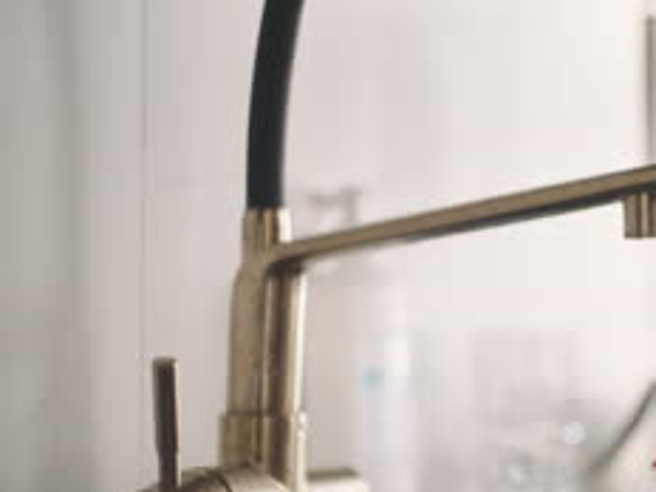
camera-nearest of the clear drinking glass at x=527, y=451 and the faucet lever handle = faucet lever handle
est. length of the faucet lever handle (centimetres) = 6.0
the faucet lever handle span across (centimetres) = 1.0
